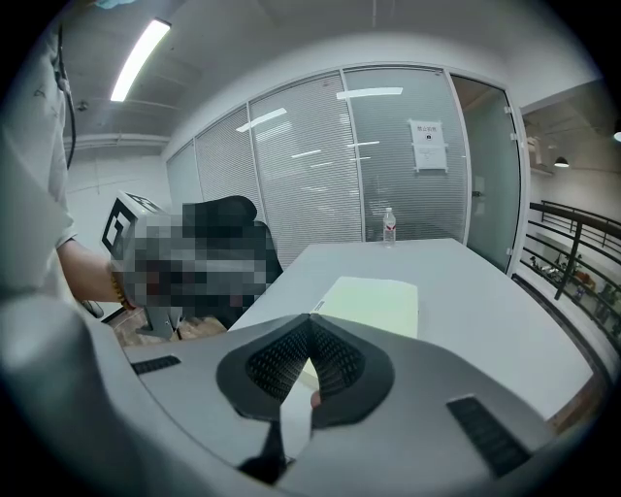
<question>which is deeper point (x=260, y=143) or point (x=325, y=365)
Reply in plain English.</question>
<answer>Point (x=260, y=143), by depth.</answer>
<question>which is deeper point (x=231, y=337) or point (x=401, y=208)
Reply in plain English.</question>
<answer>Point (x=401, y=208), by depth.</answer>
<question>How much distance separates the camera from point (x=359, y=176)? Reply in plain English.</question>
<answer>It's roughly 1.2 meters from the lens.</answer>
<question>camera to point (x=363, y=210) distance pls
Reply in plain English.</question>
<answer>It's roughly 1.3 meters from the lens.</answer>
